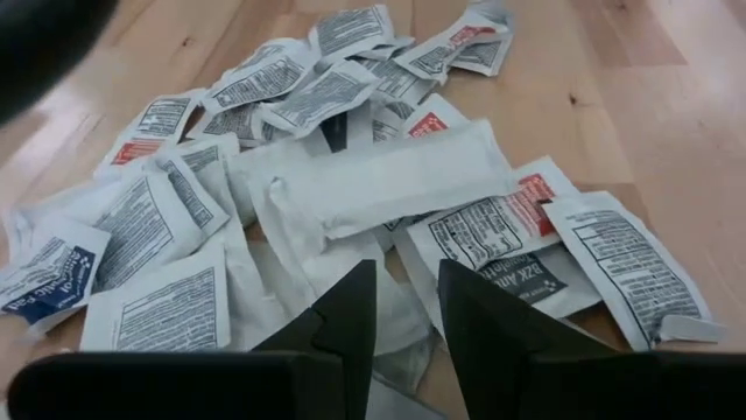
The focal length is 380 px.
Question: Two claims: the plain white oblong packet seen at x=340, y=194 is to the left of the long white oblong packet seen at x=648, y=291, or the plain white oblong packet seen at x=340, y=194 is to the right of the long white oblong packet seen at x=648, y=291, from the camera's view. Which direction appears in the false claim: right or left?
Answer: right

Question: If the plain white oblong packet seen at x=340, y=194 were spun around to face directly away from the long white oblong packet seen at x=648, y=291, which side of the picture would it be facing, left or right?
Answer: left

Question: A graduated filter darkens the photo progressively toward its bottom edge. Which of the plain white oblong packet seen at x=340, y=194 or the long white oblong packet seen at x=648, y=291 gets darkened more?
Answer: the long white oblong packet

